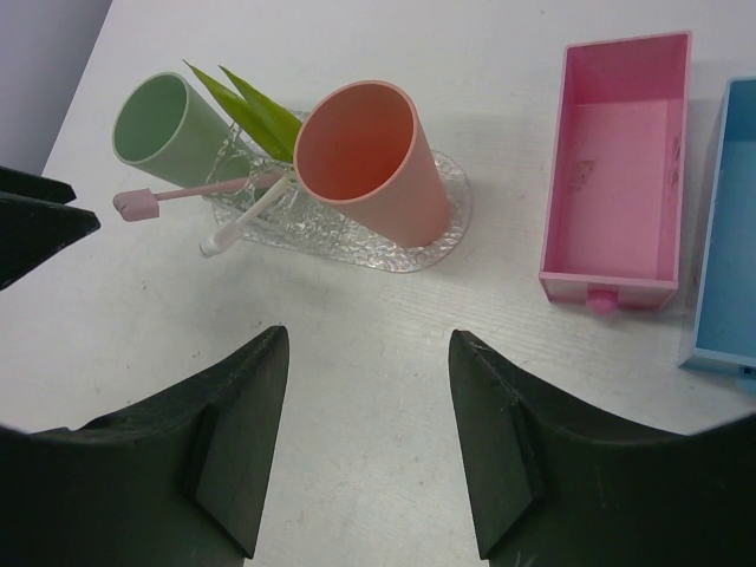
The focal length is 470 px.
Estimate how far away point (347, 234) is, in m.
0.434
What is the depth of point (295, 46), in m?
0.527
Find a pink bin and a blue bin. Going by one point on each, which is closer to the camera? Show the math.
Pink bin: pixel (614, 165), depth ~ 35.0 cm
Blue bin: pixel (727, 235), depth ~ 30.9 cm
Comparison: 30.9 < 35.0
Closer to the camera: blue bin
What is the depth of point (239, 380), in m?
0.098
